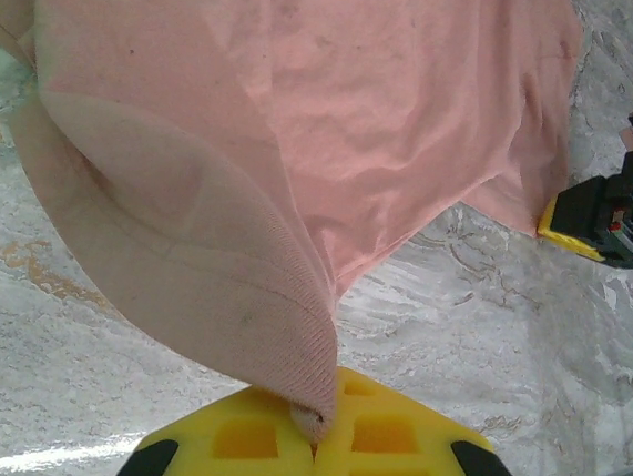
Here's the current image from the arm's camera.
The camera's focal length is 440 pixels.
- Along the viewing direction, how far away is the surface at (462,266) (centimetres)? A rough figure will do. Just the number.
= 37
- Depth ordering question: the marbled table at (468,332) in front of the pink t-shirt at (368,110) relative to the camera? True or false?
= False
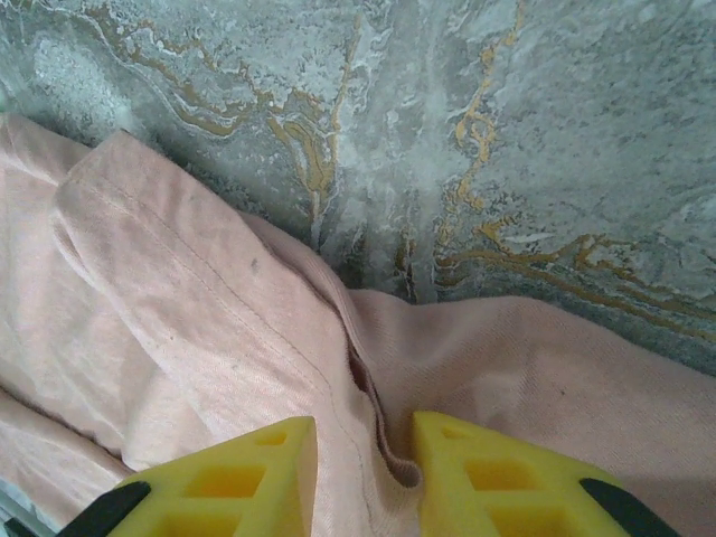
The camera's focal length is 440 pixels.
- Along the viewing direction, how far away is the salmon-pink t-shirt at (169,314) (centimetres)? A rough figure will do. Just the number.
= 15
- Depth ordering question: the surface at (209,149) in front of the surface at (585,113) relative to the camera? True or false?
= False
